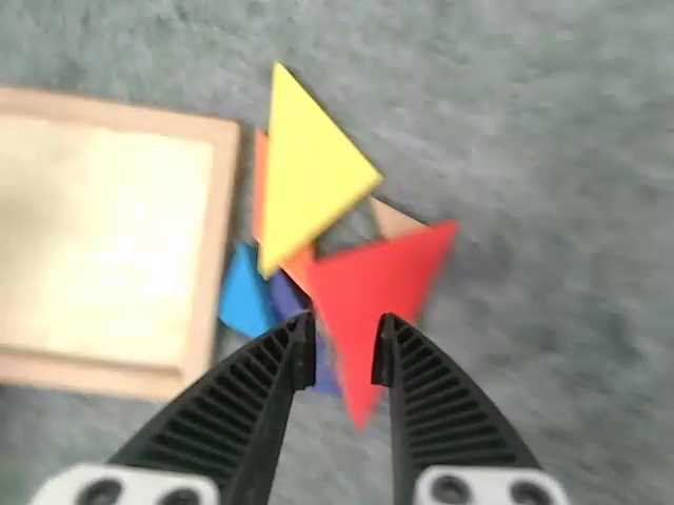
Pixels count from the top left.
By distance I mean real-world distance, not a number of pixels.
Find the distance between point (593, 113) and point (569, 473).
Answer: approximately 16.3 cm
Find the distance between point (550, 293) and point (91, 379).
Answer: approximately 20.3 cm
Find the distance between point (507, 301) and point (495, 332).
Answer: approximately 1.5 cm
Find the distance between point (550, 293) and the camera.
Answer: approximately 21.4 cm
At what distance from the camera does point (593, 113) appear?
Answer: approximately 22.2 cm
